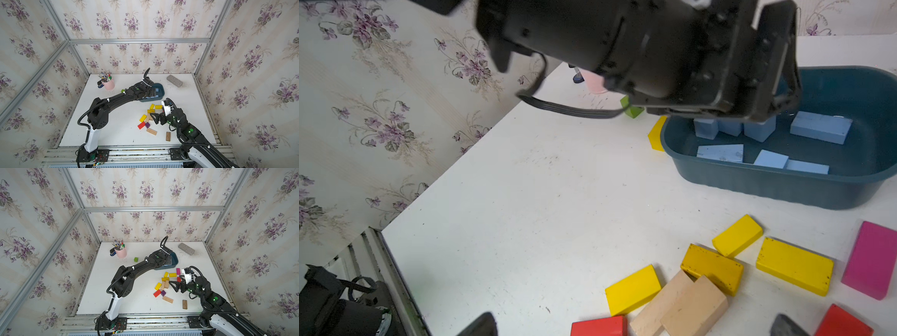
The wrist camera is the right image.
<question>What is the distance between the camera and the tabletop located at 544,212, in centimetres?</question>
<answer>42.4 cm.</answer>
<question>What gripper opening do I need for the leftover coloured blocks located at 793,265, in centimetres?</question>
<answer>3.4 cm.</answer>
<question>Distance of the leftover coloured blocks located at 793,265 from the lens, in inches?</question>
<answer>9.8 in.</answer>
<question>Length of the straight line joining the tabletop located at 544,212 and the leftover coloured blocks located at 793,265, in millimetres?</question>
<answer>350 mm.</answer>
